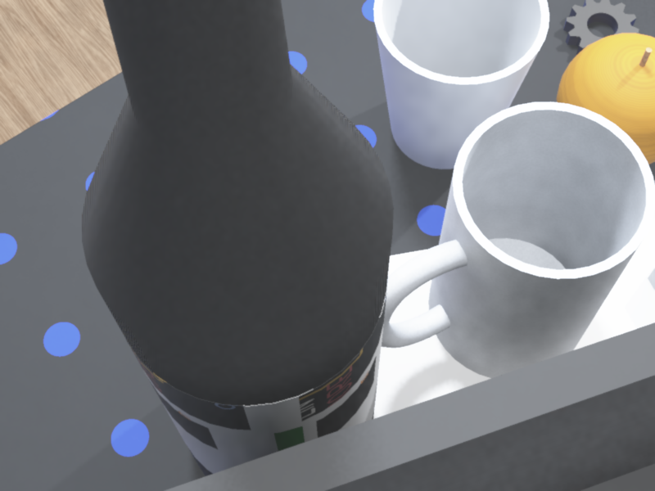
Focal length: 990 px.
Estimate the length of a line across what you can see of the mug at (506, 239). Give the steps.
True span ≈ 6.5 cm
Edge pixels: (447, 206), (606, 296)
Span in pixels = √((606 - 447)² + (296 - 206)²) = 183 px
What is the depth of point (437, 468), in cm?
25.0
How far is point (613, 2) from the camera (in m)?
0.50
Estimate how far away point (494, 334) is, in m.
0.37
